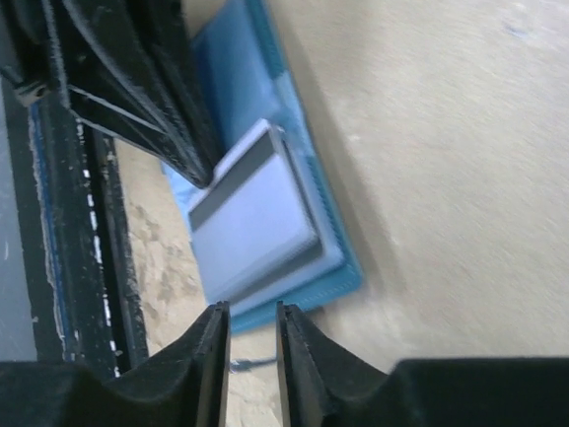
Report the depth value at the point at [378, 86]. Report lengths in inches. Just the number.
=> 7.2
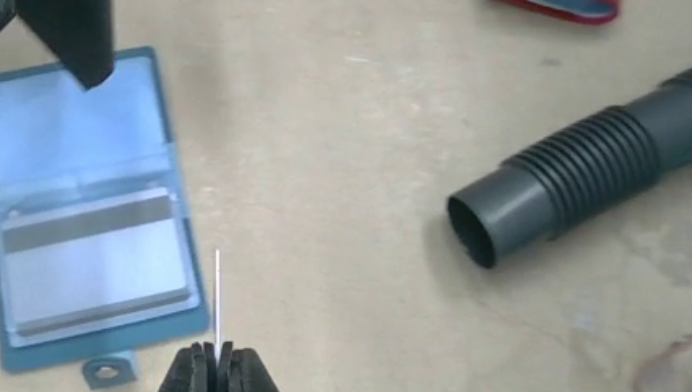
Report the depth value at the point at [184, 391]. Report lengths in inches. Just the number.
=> 4.1
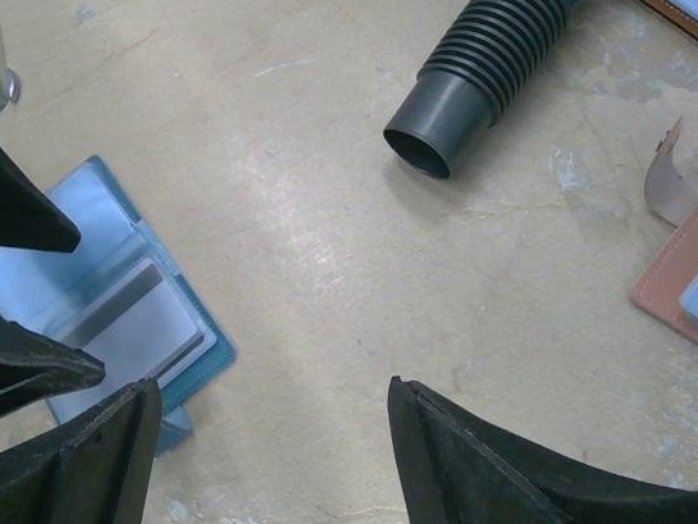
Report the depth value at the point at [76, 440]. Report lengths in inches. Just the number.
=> 3.5
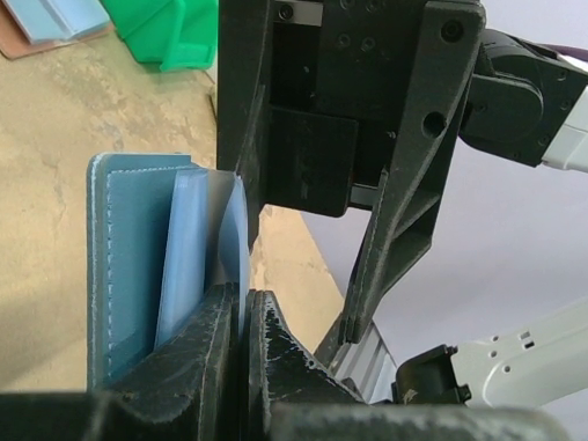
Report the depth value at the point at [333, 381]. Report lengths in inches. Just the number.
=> 3.2
